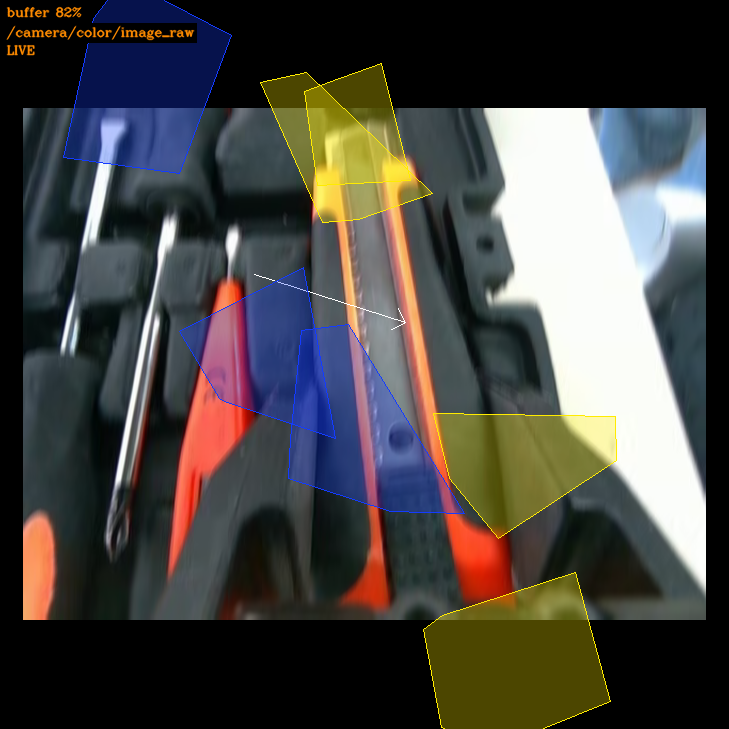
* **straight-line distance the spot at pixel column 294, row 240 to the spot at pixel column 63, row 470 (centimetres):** 7.9
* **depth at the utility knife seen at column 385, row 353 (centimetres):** 9.4
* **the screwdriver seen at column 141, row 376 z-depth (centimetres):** 10.2
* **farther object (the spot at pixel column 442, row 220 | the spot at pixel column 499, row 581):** spot at pixel column 442, row 220
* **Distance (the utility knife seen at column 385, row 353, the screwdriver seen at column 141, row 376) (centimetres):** 6.0
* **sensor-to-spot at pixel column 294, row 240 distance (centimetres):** 11.7
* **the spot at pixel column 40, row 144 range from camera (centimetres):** 12.9
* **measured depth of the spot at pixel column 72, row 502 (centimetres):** 9.2
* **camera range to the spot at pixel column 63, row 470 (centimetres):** 9.3
